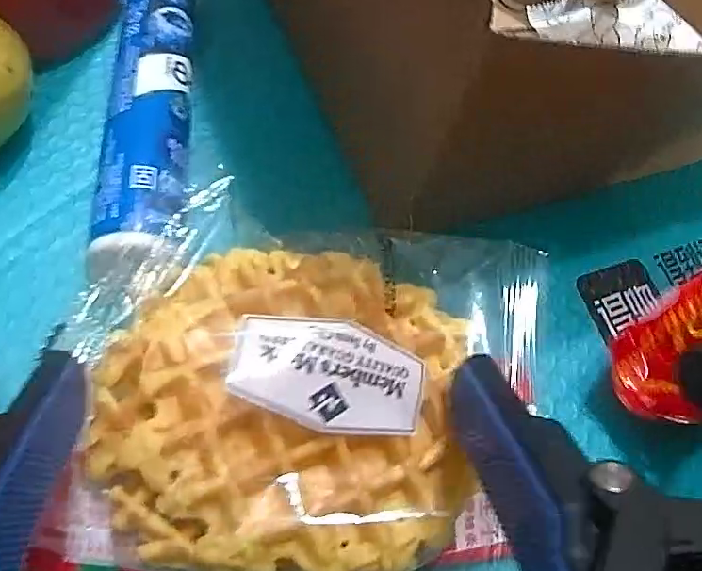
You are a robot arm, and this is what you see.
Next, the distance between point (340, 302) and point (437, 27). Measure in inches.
The 3D distance between point (340, 302) and point (437, 27) comes to 2.7 inches.
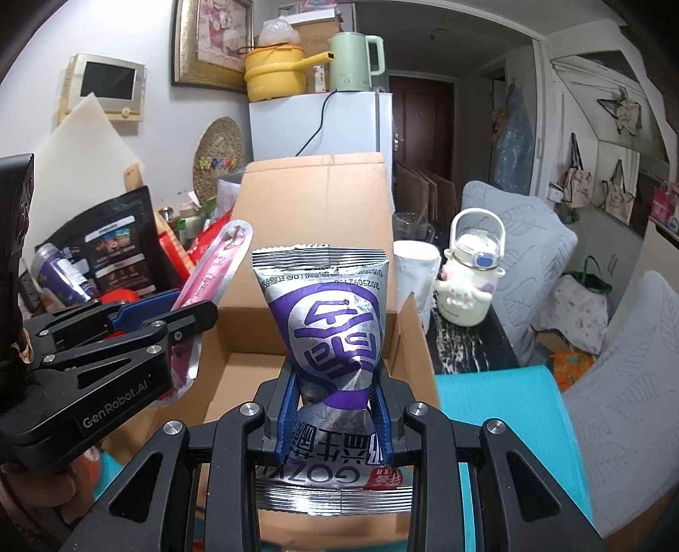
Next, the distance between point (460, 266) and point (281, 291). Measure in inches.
The 3D distance between point (460, 266) and point (281, 291) comes to 13.6 inches.
